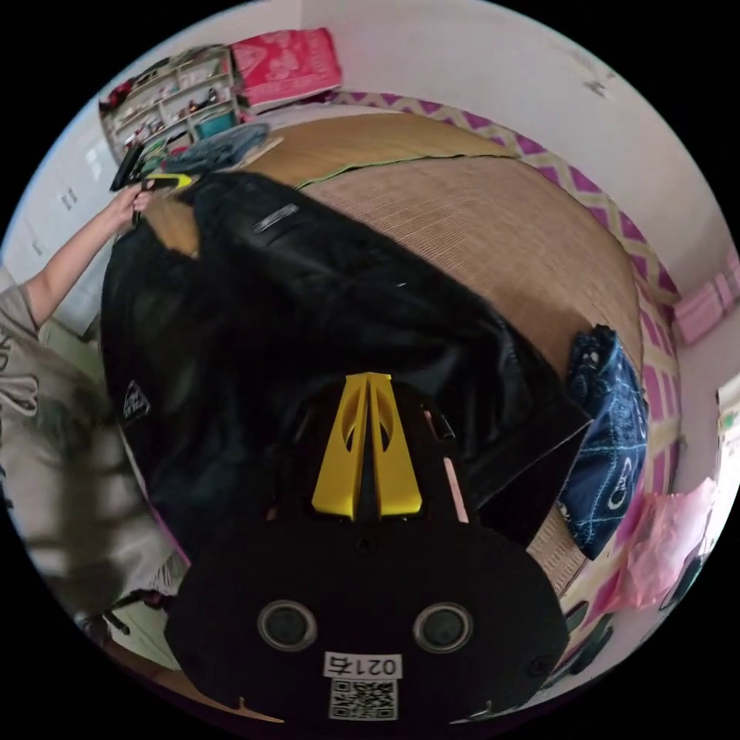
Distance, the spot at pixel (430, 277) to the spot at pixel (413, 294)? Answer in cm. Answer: Around 6.5 centimetres.
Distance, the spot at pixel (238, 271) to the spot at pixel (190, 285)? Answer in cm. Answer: Around 12.9 centimetres.
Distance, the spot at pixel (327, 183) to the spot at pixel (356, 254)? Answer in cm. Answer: Around 43.0 centimetres.
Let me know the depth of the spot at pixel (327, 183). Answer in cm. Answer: 56.9 centimetres.
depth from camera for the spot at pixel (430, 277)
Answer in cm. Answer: Depth: 42.3 centimetres.
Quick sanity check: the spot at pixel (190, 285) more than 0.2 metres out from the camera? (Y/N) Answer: Y
